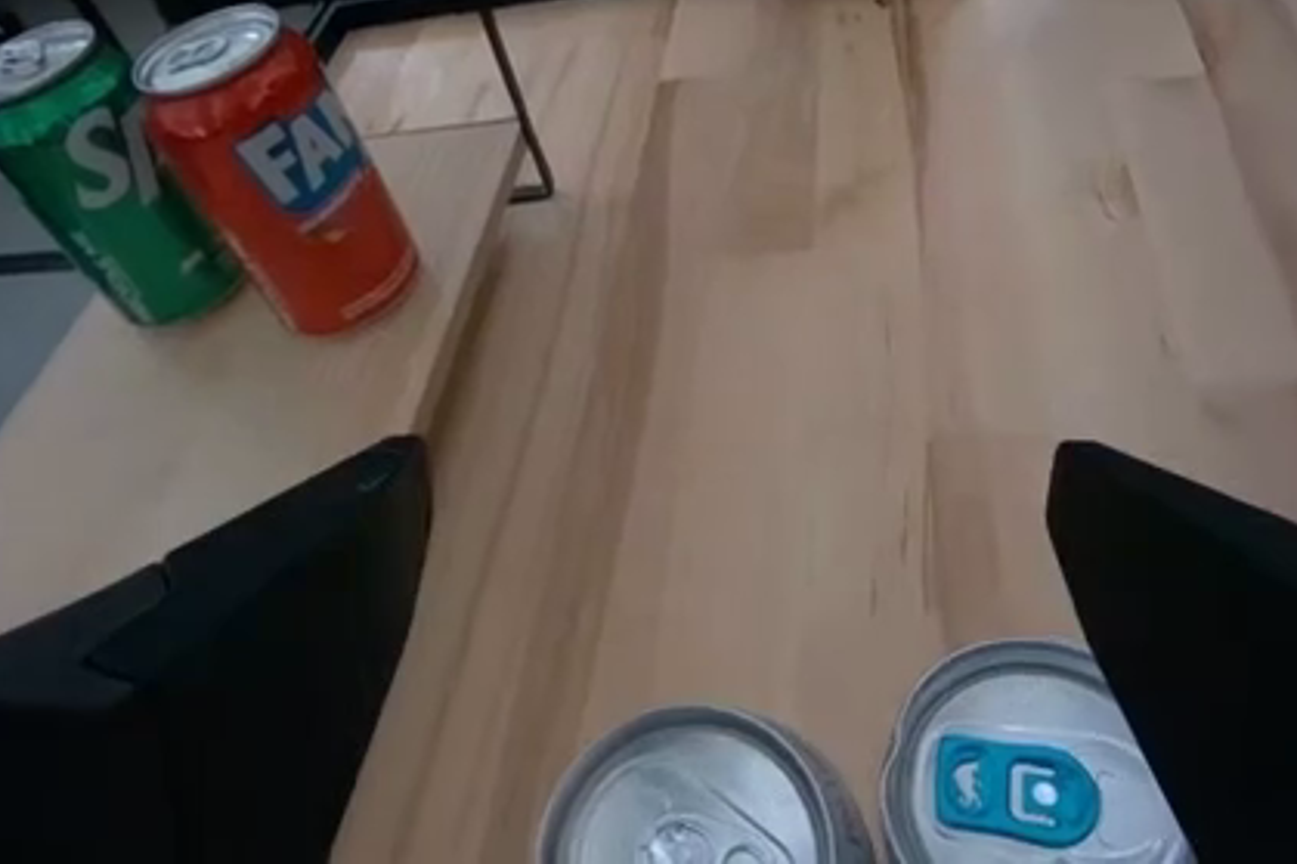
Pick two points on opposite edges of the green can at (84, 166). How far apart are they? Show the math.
Real span ≈ 12.5 cm
Opposite edges: (19, 37), (165, 324)
Span in the image = √((165 − 19)² + (324 − 37)²) = 322 px
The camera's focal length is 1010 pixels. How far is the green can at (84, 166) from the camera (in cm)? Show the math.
Distance from the camera = focal length × real span / span in the image = 1010 × 12.5 / 322 = 39.2 cm
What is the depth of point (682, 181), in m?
0.512
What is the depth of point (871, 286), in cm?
43.3
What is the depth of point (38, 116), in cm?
36.3
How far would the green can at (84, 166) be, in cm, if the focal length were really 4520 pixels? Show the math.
Distance from the camera = focal length × real span / span in the image = 4520 × 12.5 / 322 = 175.5 cm
